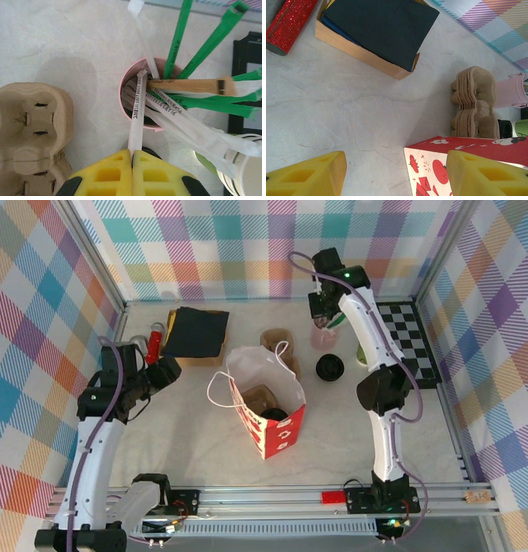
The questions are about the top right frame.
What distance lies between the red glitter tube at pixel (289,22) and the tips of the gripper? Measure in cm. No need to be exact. 30 cm
